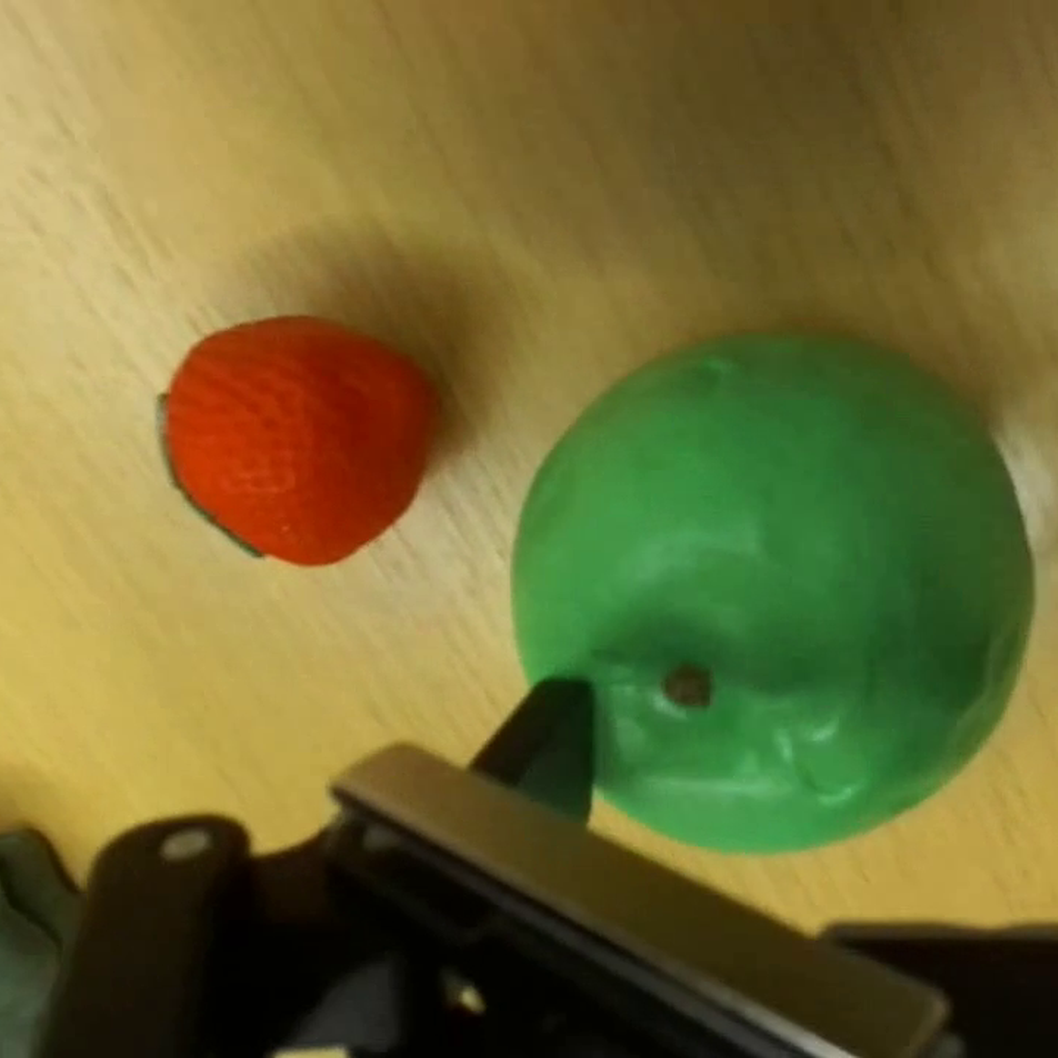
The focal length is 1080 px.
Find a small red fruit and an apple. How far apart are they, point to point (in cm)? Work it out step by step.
Small red fruit: pixel (301, 401), depth ≈ 18.3 cm
Apple: pixel (778, 570), depth ≈ 13.8 cm
Gap across the image ≈ 8.0 cm
Depth gap = 18.3 - 13.8 = 4.5 cm
Straight-line distance = √(gap across the image² + depth gap²) = √(8.0² + 4.5²) = 9.2 cm
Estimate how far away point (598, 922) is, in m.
0.086
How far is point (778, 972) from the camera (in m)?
0.078
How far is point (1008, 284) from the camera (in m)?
0.181
